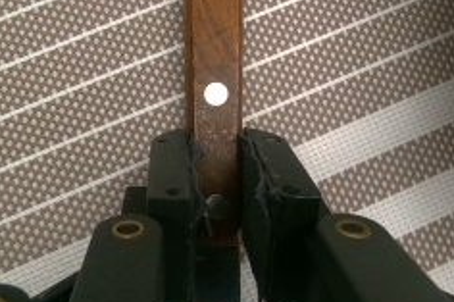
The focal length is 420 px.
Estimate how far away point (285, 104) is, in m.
0.115
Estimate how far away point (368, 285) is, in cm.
5.7
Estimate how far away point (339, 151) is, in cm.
11.4
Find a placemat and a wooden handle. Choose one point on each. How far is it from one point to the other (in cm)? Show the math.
Placemat: at (24, 20), depth ≈ 11.3 cm
Wooden handle: at (220, 151), depth ≈ 9.4 cm
Offset in the image plane ≈ 6.3 cm
Depth offset = 11.3 - 9.4 = 1.9 cm
Total distance = √(offset in the image plane² + depth offset²) = √(6.3² + 1.9²) = 6.6 cm
